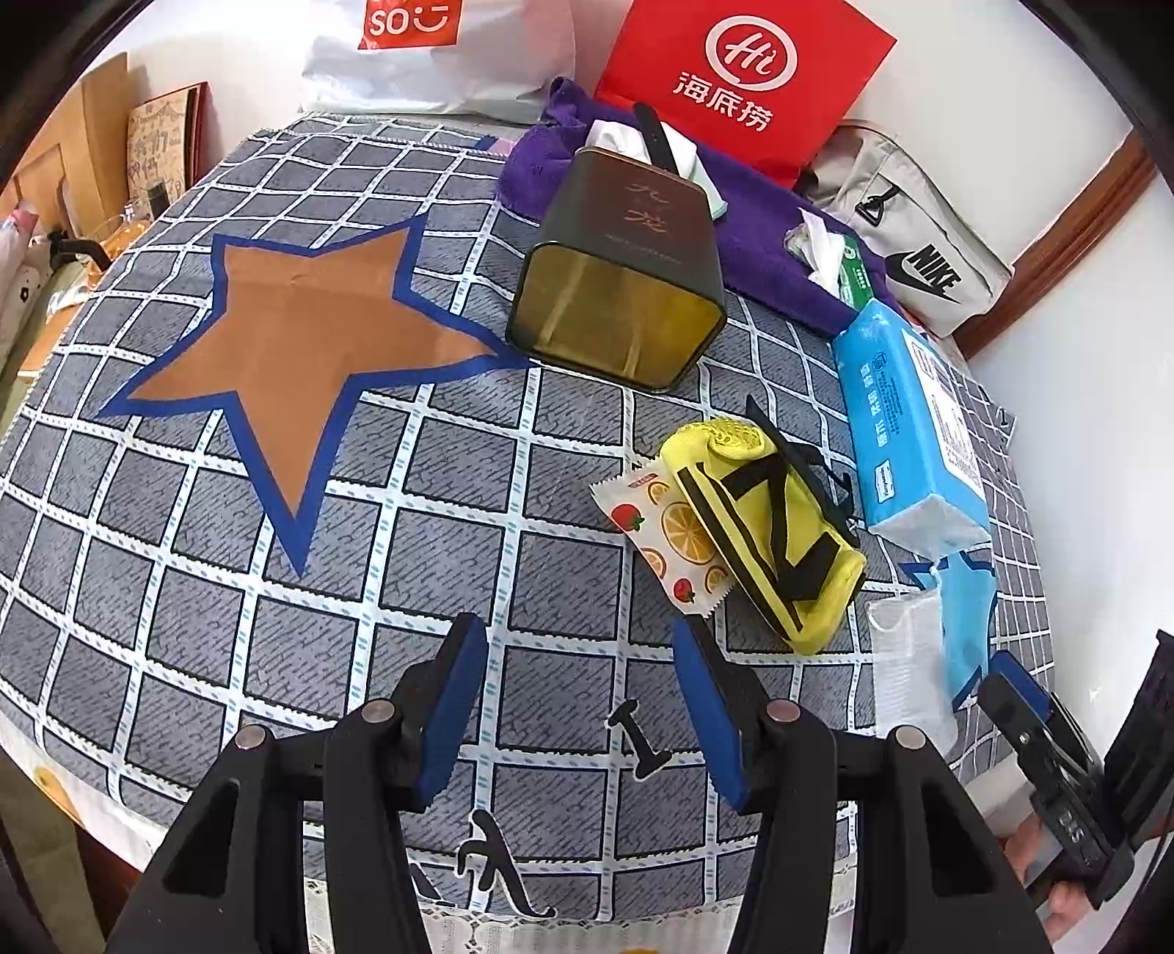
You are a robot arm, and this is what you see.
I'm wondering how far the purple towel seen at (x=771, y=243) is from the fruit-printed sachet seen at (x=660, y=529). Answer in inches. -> The distance is about 12.7 in.
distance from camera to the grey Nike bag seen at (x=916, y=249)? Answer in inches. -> The camera is 13.5 in from the grey Nike bag seen at (x=916, y=249).
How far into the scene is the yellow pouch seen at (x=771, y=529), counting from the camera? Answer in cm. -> Roughly 17.2 cm from the viewpoint.
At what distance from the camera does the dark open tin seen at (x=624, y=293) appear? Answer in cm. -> That's 15.4 cm.
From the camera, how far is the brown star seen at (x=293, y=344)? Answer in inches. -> Estimated at 6.0 in.
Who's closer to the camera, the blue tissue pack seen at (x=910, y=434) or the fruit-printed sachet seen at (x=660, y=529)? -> The fruit-printed sachet is the nearer one.
